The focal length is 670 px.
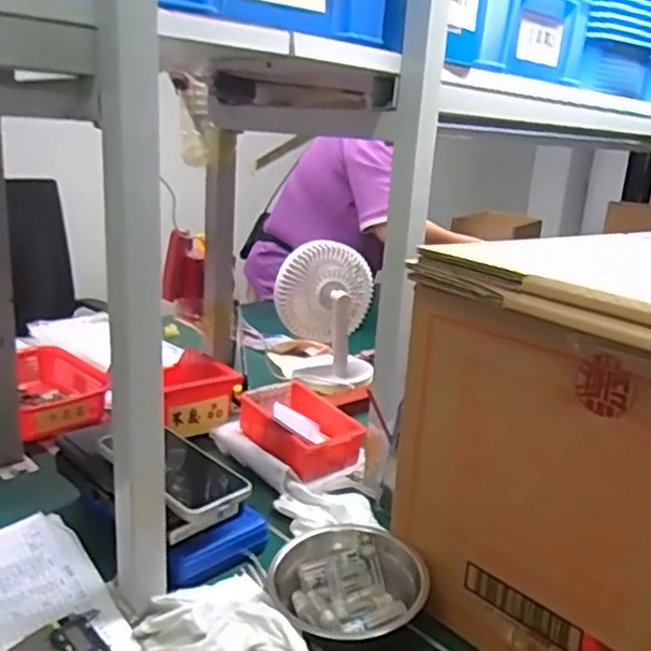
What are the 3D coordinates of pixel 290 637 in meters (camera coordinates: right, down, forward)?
(-0.025, 0.228, 0.491)

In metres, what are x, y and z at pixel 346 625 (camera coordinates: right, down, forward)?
(0.016, 0.230, 0.515)

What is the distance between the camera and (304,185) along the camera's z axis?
4.957 feet

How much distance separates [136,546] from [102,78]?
35.4cm

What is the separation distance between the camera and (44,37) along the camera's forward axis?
63.9 centimetres

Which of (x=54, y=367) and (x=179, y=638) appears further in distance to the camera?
(x=54, y=367)

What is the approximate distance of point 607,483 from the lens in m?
0.439

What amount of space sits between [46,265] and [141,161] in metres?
1.207

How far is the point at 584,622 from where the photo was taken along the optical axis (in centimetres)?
46.9

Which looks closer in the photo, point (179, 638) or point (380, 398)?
point (179, 638)

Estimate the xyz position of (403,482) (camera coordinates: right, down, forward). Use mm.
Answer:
(67, 135, 578)

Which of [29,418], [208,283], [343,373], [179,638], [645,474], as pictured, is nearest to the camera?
[645,474]

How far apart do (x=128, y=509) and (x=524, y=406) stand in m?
0.315

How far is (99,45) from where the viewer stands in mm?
437

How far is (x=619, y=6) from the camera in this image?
34.02 inches

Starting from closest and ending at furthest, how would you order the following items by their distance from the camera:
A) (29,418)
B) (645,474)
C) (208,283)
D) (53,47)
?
(645,474)
(53,47)
(29,418)
(208,283)

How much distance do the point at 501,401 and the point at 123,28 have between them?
1.179ft

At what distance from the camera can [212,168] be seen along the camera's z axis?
867mm

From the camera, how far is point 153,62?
0.443 meters

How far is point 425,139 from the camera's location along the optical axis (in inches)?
25.54

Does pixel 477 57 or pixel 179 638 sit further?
pixel 477 57

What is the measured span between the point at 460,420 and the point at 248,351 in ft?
1.704

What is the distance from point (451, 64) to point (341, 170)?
0.745m
